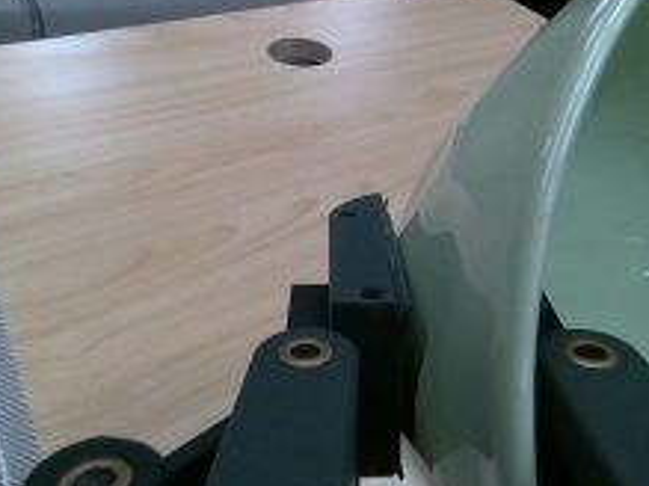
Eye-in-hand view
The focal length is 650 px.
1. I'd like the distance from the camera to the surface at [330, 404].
65 mm
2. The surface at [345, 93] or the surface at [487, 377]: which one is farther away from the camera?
The surface at [345, 93]
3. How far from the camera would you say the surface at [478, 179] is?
78 mm
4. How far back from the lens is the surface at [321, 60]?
482 mm
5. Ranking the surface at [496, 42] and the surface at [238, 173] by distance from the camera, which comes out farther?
The surface at [496, 42]
